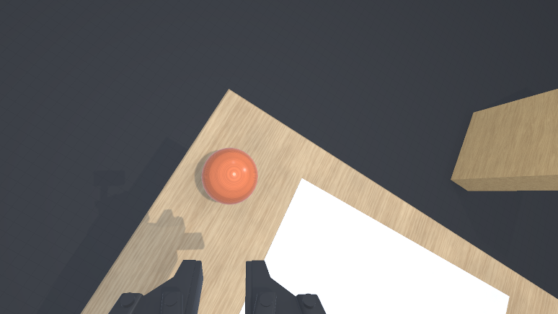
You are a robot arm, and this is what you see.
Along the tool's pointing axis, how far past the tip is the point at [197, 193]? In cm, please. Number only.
19.5
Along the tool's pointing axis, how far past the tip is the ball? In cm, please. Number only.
16.1
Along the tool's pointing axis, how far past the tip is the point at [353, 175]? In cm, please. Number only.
24.6
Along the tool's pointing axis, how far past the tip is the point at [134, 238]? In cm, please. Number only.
15.1
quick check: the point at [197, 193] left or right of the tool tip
left
